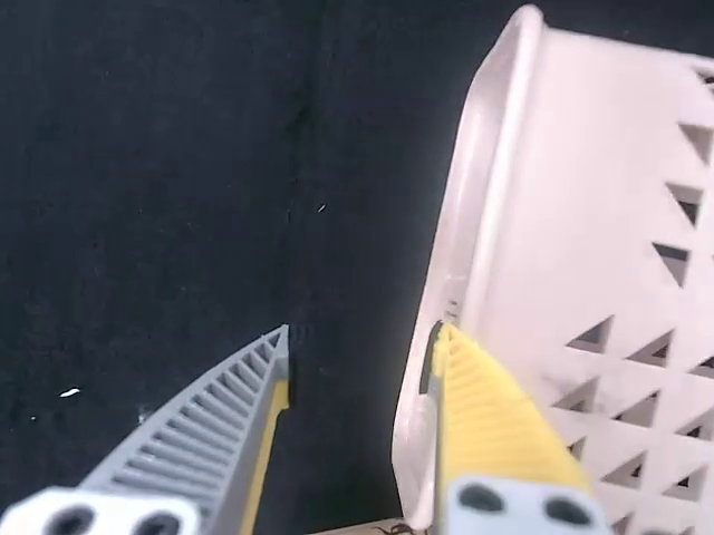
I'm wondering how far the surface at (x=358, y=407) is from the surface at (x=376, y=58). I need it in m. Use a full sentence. The Euclidean distance from the surface at (x=376, y=58) to the surface at (x=358, y=407) measures 0.130 m.
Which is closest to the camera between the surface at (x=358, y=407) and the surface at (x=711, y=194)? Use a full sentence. Between the surface at (x=358, y=407) and the surface at (x=711, y=194), the lens is nearest to the surface at (x=711, y=194).
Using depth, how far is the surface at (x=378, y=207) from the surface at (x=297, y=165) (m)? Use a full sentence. The segment joining the surface at (x=378, y=207) and the surface at (x=297, y=165) has a length of 0.034 m.
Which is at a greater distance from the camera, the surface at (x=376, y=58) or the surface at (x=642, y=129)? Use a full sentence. Of the pair the surface at (x=376, y=58) and the surface at (x=642, y=129), the one farther out is the surface at (x=376, y=58).
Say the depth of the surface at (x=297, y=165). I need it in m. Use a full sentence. The surface at (x=297, y=165) has a depth from the camera of 0.190 m.
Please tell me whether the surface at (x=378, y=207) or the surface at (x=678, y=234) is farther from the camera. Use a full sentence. Given the surface at (x=378, y=207) and the surface at (x=678, y=234), the farther one from the lens is the surface at (x=378, y=207).
